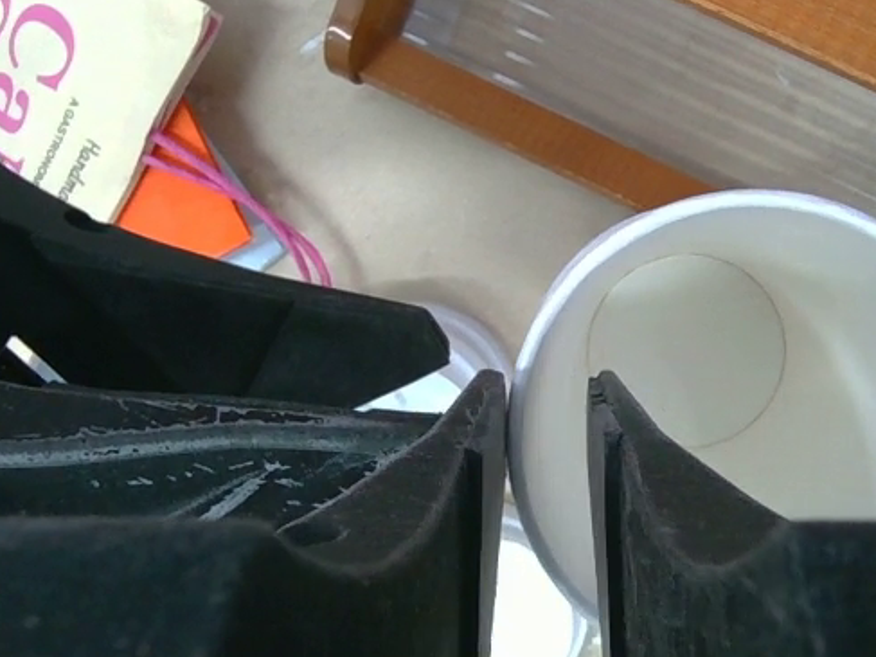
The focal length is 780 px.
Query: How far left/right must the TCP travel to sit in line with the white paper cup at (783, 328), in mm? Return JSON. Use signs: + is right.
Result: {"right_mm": 63}
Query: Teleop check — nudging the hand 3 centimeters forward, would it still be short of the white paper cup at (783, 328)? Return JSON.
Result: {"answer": true}
